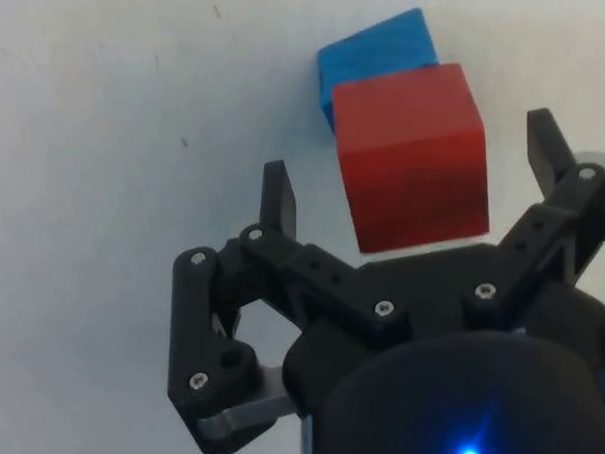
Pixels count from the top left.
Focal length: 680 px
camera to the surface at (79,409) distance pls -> 47.8 cm.
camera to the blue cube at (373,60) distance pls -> 27.7 cm.
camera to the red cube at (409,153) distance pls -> 22.5 cm.
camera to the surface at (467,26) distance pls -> 30.2 cm.
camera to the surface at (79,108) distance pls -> 32.9 cm.
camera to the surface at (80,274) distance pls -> 39.7 cm.
